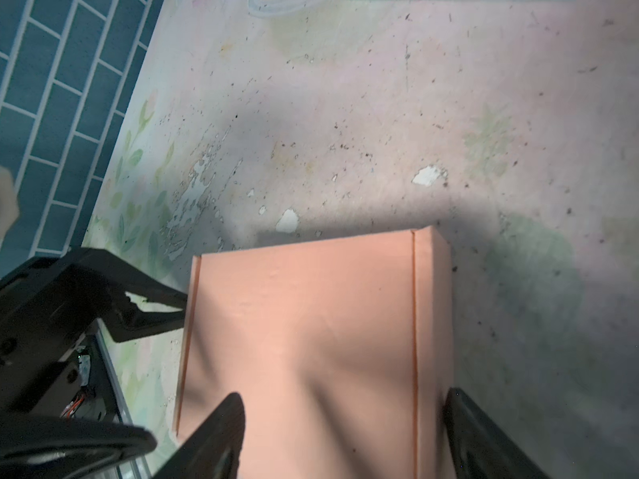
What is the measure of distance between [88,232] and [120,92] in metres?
0.252

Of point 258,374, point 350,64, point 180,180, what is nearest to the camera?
point 258,374

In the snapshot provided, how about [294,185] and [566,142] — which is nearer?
[566,142]

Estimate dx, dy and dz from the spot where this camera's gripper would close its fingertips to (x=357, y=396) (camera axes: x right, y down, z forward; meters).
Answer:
(0.008, 0.000, 0.005)

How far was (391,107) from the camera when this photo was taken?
0.534 feet

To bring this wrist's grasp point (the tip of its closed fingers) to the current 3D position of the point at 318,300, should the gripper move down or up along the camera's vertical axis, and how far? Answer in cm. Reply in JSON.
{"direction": "up", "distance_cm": 2.9}

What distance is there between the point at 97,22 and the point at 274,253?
61.7 centimetres

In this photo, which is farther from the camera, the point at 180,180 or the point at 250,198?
the point at 180,180

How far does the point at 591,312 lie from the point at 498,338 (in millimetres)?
33

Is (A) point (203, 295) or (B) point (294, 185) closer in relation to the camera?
(A) point (203, 295)

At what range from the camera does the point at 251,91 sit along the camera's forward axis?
0.871 ft

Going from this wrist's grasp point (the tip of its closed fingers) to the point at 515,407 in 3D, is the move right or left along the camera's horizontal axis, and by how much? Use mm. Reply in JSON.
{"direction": "right", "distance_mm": 71}

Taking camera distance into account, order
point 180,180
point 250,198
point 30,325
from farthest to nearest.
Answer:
1. point 180,180
2. point 250,198
3. point 30,325

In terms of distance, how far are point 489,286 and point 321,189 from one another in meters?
0.114

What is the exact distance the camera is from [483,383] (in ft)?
0.350

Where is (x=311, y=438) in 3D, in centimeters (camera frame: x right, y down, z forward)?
(-0.3, 7.4, 10.5)

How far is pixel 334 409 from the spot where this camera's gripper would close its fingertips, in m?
0.011

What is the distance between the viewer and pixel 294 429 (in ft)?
0.363

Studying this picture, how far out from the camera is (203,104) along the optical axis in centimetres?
32.4

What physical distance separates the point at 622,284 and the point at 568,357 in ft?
0.101

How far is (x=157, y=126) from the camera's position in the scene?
400 millimetres

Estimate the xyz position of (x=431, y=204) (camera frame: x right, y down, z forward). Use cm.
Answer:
(5.8, -1.6, 13.5)

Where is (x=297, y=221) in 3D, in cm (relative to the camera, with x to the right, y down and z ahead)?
(-1.5, -1.1, 19.3)

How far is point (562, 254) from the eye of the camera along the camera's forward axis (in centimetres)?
9.9

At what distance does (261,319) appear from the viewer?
0.441ft

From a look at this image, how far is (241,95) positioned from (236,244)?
5.54 inches

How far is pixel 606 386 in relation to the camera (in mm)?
84
